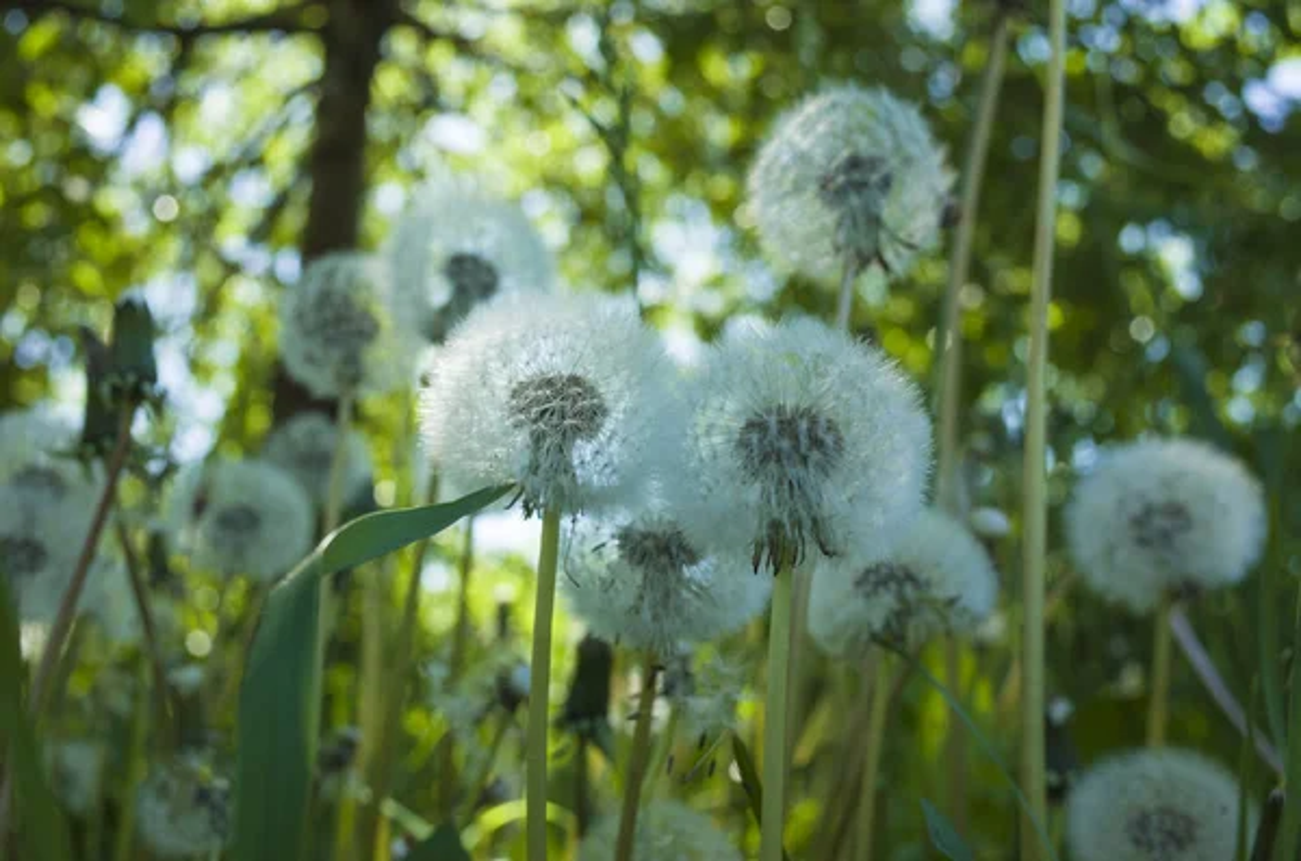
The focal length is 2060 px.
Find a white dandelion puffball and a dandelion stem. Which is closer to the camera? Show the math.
White dandelion puffball: at (549, 400), depth: about 34.2 cm
Dandelion stem: at (81, 569), depth: about 40.4 cm
Depths: 34.2 < 40.4
Closer to the camera: white dandelion puffball
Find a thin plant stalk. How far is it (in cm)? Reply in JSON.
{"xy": [957, 365], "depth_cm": 48.2}
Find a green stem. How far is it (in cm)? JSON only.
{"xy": [1161, 675], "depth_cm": 51.5}
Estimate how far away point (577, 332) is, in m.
0.348
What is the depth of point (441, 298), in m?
0.521
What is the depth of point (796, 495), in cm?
33.4
